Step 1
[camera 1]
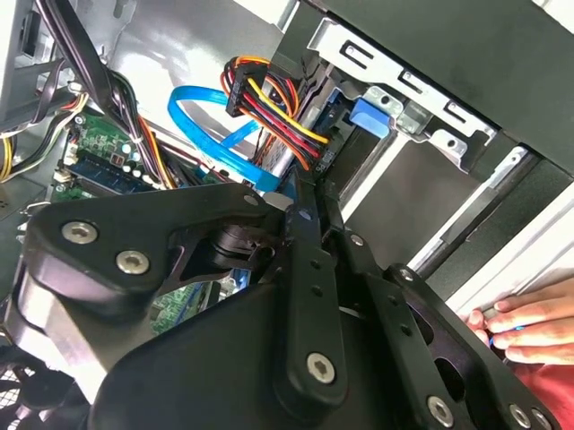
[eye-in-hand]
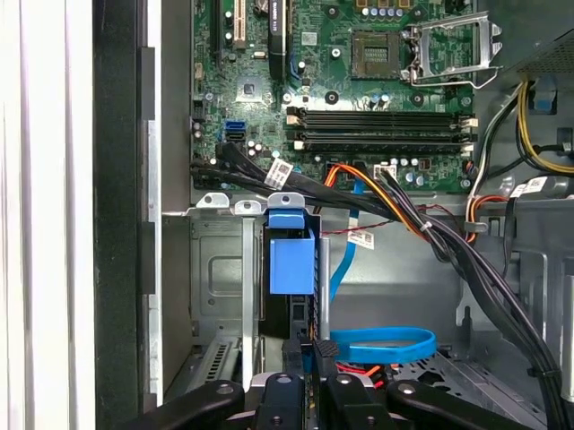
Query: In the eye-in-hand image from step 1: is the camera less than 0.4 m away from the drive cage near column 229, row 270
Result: Yes.
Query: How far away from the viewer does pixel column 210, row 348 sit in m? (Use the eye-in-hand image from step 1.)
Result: Its depth is about 0.296 m.
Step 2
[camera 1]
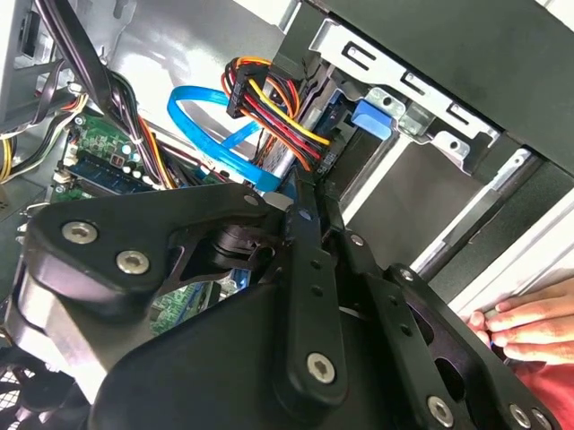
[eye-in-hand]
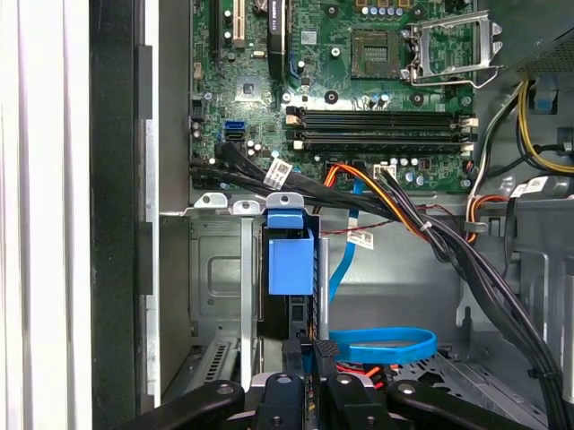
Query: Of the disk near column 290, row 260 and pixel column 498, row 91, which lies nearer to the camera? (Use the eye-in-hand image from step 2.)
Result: The disk near column 290, row 260 is nearer the lens.
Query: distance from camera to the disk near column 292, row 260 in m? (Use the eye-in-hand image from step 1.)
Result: 0.168 m or so.
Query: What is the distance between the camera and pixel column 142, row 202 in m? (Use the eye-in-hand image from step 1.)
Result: Pixel column 142, row 202 sits about 0.154 m away.
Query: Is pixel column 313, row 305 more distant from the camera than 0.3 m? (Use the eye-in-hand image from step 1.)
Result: No.
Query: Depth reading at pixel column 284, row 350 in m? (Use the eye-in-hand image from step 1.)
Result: Maybe 0.151 m.
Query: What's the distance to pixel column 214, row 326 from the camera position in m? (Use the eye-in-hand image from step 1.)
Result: Its depth is about 0.318 m.
